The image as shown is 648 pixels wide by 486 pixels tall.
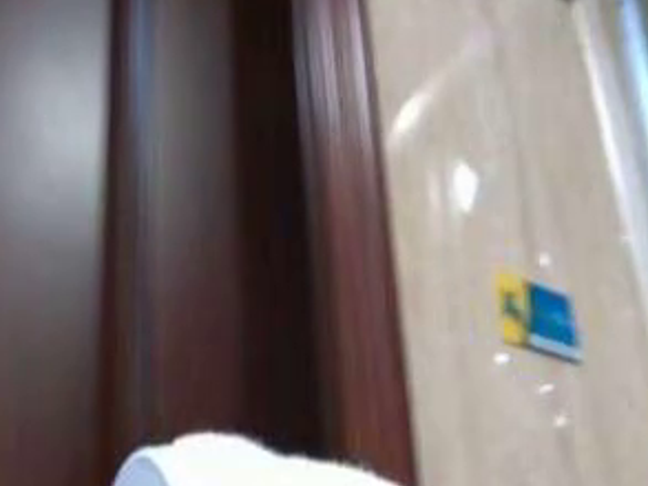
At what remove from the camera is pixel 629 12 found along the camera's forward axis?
108.4 centimetres

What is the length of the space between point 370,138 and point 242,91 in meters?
0.15

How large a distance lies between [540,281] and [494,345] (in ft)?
0.38

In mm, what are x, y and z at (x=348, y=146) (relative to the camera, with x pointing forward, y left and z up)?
(659, -19, 63)

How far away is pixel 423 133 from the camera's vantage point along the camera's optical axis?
0.77 m

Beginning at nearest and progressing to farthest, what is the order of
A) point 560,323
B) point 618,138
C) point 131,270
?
point 131,270
point 560,323
point 618,138

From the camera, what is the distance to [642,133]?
1054 mm

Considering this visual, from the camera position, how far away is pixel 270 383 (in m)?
0.62

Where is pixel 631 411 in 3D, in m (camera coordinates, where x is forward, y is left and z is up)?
(0.811, -0.326, -0.138)

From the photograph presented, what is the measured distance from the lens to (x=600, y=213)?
3.026ft

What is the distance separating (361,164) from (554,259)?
282 mm

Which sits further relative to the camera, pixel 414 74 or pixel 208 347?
pixel 414 74

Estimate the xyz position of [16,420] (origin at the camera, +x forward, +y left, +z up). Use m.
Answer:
(0.497, 0.223, -0.096)

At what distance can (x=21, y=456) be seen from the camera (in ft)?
1.60

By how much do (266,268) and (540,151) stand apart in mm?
385

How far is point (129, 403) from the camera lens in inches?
21.86

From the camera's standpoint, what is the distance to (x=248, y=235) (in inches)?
26.72

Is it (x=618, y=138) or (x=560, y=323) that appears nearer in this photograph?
(x=560, y=323)

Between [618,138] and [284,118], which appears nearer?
[284,118]

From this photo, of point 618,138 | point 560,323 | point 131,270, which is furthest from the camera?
point 618,138

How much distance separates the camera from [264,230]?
2.228 ft

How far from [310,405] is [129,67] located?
298 mm

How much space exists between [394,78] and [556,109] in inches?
10.78
